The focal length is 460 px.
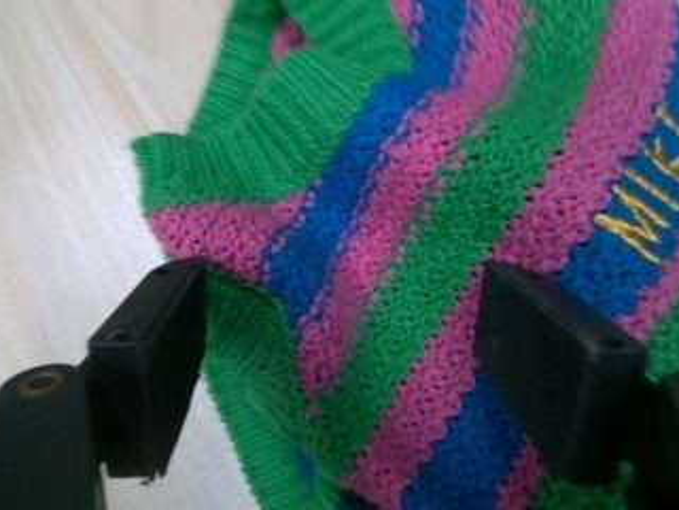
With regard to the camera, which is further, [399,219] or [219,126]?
[219,126]

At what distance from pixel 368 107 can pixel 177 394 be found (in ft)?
0.222

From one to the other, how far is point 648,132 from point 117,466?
10.4 cm

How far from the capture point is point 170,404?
0.239ft

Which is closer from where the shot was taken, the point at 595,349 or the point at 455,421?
the point at 595,349

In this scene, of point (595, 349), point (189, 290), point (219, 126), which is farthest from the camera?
point (219, 126)

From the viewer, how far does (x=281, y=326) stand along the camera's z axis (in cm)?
9.4

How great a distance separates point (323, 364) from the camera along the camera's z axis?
3.63 inches

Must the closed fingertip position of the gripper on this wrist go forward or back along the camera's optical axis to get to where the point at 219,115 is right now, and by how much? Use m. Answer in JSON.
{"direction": "forward", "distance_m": 0.020}

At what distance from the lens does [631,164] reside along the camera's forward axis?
0.281 ft

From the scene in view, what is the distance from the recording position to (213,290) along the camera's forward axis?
0.097 m

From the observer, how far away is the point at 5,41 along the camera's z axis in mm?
154

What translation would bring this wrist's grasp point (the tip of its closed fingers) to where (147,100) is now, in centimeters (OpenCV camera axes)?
(-6.2, -5.7, 3.4)

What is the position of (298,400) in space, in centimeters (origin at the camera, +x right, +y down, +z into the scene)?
(-0.9, 3.0, 9.3)

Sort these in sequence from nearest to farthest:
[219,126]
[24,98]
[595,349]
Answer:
1. [595,349]
2. [219,126]
3. [24,98]

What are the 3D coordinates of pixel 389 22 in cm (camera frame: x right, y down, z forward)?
(1.2, -5.7, 11.5)

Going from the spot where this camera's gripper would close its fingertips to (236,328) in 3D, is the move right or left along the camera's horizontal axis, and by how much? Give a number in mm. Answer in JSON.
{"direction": "left", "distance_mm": 21}

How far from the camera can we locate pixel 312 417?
93 millimetres

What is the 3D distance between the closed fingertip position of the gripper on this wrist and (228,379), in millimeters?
47

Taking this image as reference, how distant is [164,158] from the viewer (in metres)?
0.106

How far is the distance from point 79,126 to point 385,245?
11.8 cm

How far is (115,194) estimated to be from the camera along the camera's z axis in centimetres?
14.4

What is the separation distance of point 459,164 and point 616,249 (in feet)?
0.099

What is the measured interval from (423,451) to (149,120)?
0.127m

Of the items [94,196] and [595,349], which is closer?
[595,349]

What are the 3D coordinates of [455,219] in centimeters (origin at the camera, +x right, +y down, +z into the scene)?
(2.2, -0.7, 9.0)
